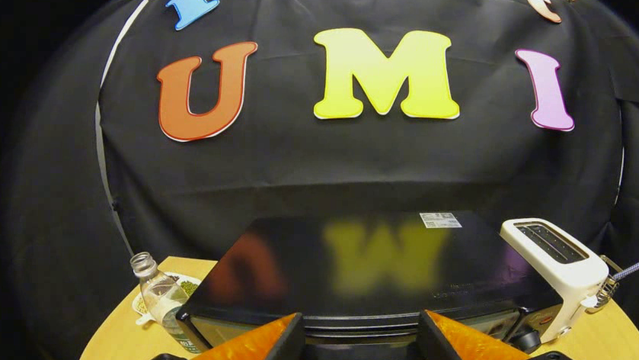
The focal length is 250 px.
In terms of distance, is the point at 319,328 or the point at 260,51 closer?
the point at 319,328

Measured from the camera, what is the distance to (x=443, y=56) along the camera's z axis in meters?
0.47

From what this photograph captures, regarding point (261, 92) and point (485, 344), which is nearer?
point (485, 344)

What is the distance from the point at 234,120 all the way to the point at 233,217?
272 mm

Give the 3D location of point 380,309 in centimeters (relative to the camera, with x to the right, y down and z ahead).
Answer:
(3.6, 9.1, 12.9)

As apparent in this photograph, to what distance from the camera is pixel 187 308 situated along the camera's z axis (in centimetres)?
14.2

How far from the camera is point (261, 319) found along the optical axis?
0.428ft

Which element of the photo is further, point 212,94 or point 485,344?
point 212,94

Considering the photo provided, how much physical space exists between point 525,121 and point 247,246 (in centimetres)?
65.0

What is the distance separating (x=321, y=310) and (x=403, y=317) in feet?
0.17

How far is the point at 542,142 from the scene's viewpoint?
1.381ft

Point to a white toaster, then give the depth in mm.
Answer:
(553, 261), 169 mm

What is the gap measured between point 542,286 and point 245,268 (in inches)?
9.84

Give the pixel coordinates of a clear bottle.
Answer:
(158, 296)

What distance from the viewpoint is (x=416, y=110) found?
500 mm

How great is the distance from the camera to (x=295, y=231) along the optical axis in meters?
0.26

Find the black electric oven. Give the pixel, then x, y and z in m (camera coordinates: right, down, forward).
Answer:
[367, 265], at (0.037, 0.077, 0.180)

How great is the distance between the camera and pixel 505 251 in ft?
0.55

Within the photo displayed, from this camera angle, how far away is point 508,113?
44.3 cm

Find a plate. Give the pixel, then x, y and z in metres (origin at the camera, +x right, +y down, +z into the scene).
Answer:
(188, 286), at (-0.293, 0.234, 0.420)

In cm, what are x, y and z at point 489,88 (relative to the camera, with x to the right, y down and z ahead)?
(39.2, -28.3, 45.5)
